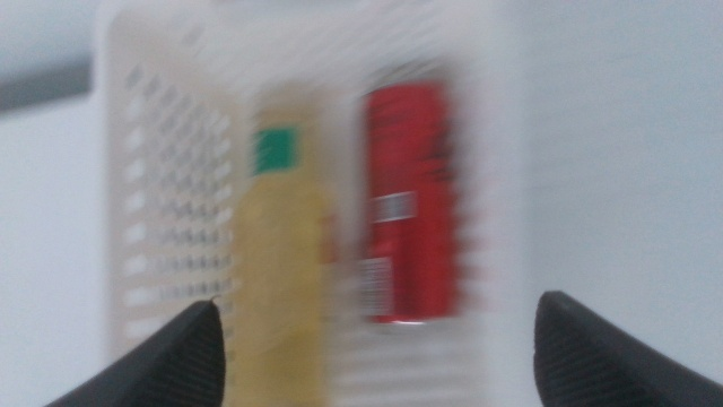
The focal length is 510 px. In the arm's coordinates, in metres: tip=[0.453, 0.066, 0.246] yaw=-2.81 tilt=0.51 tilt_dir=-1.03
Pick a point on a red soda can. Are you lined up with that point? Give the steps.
Red soda can: pixel (409, 204)
Going straight down, the gripper lands at: (411, 290)
Gap right in the picture ≈ 0.001 m
Gap up in the picture ≈ 0.050 m
Picture right, in the arm's axes = (cos(yaw), sin(yaw)) = (cos(-2.81), sin(-2.81)) = (-0.946, -0.326)
Picture up, in the arm's axes = (-sin(yaw), cos(yaw)) = (0.326, -0.946)
Move = gap right * picture right + gap up * picture up = 0.001 * (-0.946, -0.326) + 0.050 * (0.326, -0.946) = (0.015, -0.048) m
Goal = tip + move = (0.453, 0.066) + (0.015, -0.048) = (0.468, 0.018) m
Length of the move = sqrt(0.015^2 + (-0.048)^2) = 0.050 m
Lined up (within 0.02 m)? 0.050 >= 0.02, so no
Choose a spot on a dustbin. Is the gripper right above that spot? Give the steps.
Dustbin: pixel (170, 215)
Going straight down, the gripper lands at: (411, 290)
Gap right in the picture ≈ -0.133 m
Gap up in the picture ≈ 0.049 m
Picture right, in the arm's axes = (cos(yaw), sin(yaw)) = (cos(-2.81), sin(-2.81)) = (-0.946, -0.326)
Picture up, in the arm's axes = (-sin(yaw), cos(yaw)) = (0.326, -0.946)
Move = gap right * picture right + gap up * picture up = -0.133 * (-0.946, -0.326) + 0.049 * (0.326, -0.946) = (0.142, -0.003) m
Goal = tip + move = (0.453, 0.066) + (0.142, -0.003) = (0.595, 0.063) m
Length of the move = sqrt(0.142^2 + (-0.003)^2) = 0.142 m
Lined up (within 0.02 m)? 0.142 >= 0.02, so no
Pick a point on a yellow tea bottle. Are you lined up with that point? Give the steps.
Yellow tea bottle: pixel (277, 249)
Going straight down, the gripper lands at: (411, 290)
Gap right in the picture ≈ -0.080 m
Gap up in the picture ≈ 0.028 m
Picture right, in the arm's axes = (cos(yaw), sin(yaw)) = (cos(-2.81), sin(-2.81)) = (-0.946, -0.326)
Picture up, in the arm's axes = (-sin(yaw), cos(yaw)) = (0.326, -0.946)
Move = gap right * picture right + gap up * picture up = -0.080 * (-0.946, -0.326) + 0.028 * (0.326, -0.946) = (0.085, 0.000) m
Goal = tip + move = (0.453, 0.066) + (0.085, 0.000) = (0.538, 0.066) m
Length of the move = sqrt(0.085^2 + 0.000^2) = 0.085 m
Lined up (within 0.02 m)? 0.085 >= 0.02, so no
